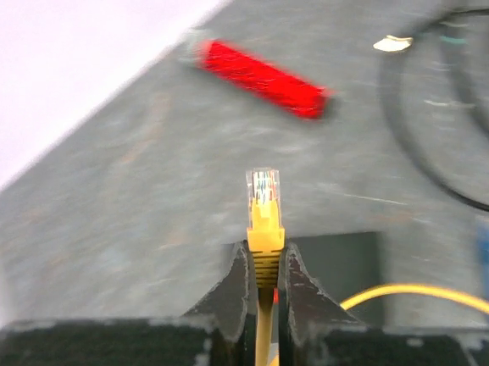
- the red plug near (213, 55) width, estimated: 3.7 cm.
